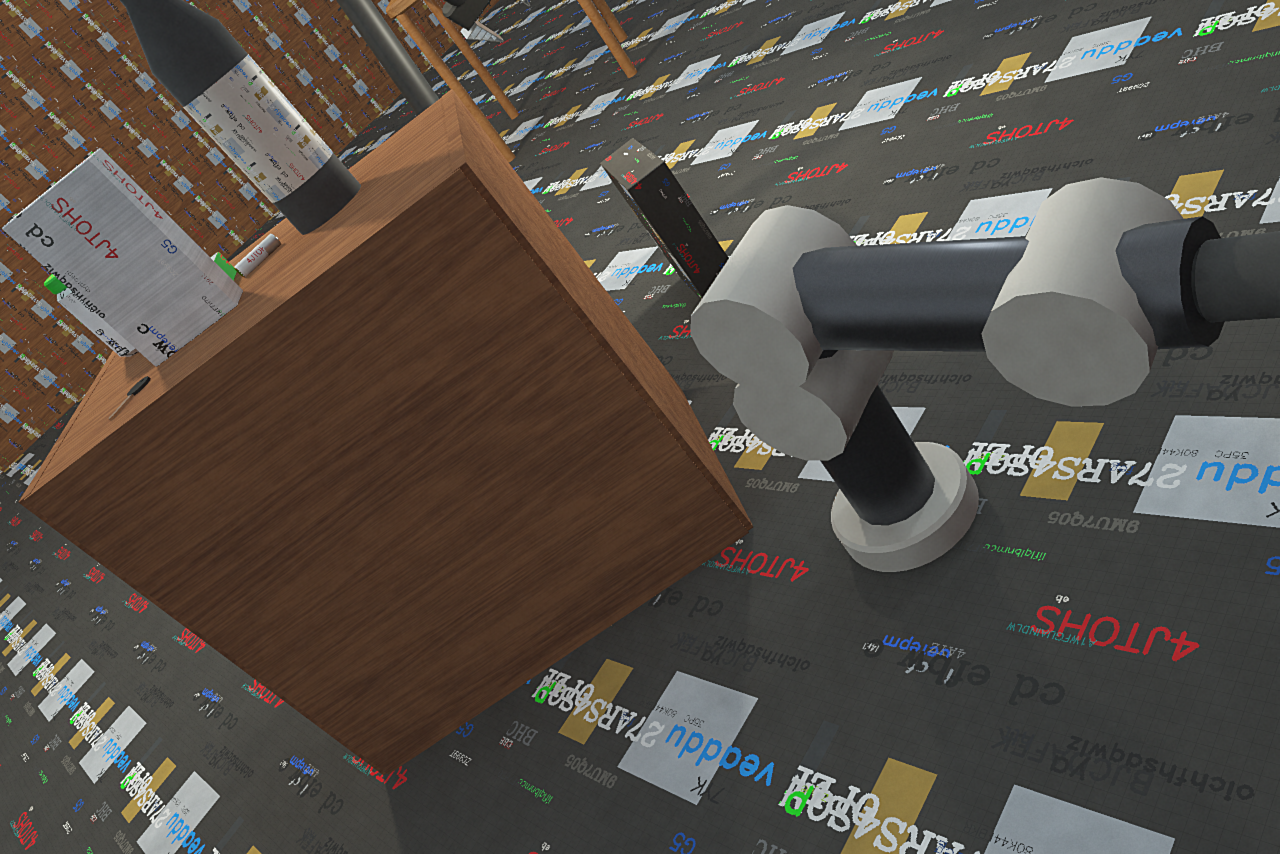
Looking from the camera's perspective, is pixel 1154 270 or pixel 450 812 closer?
pixel 1154 270

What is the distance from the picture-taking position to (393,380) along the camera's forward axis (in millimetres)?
879

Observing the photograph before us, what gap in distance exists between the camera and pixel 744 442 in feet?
3.773

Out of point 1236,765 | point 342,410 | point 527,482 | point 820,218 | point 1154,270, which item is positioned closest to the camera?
point 1154,270

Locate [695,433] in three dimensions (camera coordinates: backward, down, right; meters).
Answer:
(-1.106, 0.007, 0.061)

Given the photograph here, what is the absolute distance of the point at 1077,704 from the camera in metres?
0.704

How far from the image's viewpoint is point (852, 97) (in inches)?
65.22

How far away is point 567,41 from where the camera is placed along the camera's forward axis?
326.7 cm

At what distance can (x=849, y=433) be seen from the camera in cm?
78.3

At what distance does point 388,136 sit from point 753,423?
136.95 inches

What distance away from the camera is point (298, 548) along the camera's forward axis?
37.01 inches

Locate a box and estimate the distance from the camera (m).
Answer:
[125, 258], 0.886 m

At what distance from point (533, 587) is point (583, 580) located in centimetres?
5.1

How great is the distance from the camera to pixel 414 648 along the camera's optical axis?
102.1 cm

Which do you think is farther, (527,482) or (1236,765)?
(527,482)

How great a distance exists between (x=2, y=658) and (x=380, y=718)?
153.3cm

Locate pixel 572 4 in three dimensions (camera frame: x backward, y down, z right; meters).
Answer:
(-3.676, -1.536, -0.245)

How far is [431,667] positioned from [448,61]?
3.894 m
